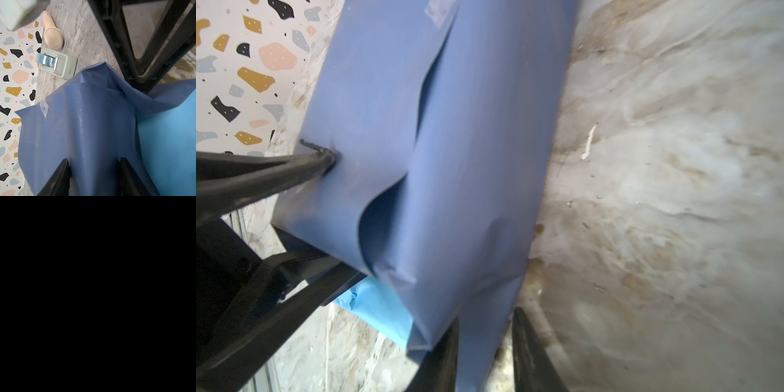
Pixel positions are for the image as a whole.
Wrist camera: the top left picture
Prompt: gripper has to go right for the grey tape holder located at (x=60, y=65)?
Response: No

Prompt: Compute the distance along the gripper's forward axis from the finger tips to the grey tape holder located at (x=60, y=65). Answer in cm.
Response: 18.0 cm

